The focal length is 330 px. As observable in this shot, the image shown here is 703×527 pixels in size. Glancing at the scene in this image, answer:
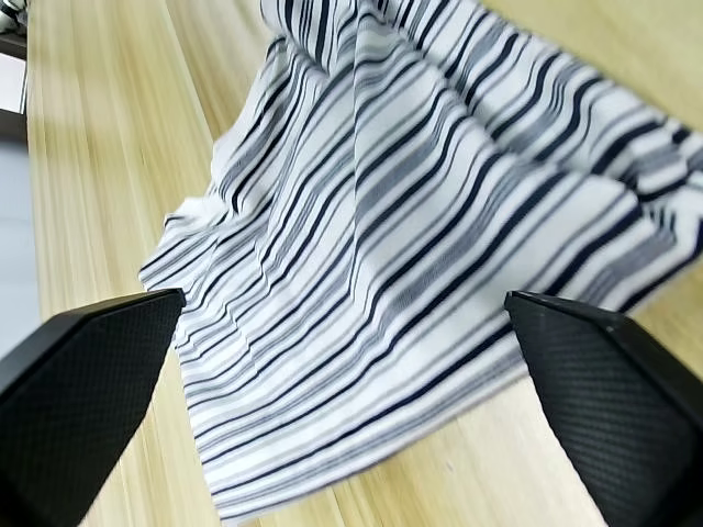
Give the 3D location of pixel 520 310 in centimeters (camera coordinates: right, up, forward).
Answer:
(4.3, -0.7, 8.6)

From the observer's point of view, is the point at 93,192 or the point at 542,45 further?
the point at 93,192

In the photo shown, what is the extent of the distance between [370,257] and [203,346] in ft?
0.543

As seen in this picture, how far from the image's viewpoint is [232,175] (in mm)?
221

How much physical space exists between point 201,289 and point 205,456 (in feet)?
0.386

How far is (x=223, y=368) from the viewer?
8.93 inches

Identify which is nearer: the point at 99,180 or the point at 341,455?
the point at 341,455

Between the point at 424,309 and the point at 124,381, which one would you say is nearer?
the point at 124,381

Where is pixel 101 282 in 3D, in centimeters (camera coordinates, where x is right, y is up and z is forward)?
(-31.4, 0.0, 41.4)

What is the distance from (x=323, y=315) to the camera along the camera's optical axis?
0.169 m

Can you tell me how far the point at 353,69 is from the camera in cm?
15.6

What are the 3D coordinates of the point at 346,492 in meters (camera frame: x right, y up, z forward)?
(-0.004, -0.099, 0.158)

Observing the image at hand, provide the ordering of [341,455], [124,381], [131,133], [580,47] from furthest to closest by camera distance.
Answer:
[131,133] > [341,455] > [580,47] > [124,381]

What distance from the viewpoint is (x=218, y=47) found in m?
0.262

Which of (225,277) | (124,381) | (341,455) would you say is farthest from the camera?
(225,277)

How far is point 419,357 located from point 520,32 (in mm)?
126

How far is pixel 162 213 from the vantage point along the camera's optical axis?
309 millimetres

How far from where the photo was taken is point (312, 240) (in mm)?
175

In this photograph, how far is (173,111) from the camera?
0.308m

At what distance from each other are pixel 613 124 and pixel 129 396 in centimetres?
14.8

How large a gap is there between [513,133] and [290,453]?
7.20 inches

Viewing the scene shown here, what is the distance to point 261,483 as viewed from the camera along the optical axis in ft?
0.634

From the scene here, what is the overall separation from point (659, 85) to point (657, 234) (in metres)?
0.047
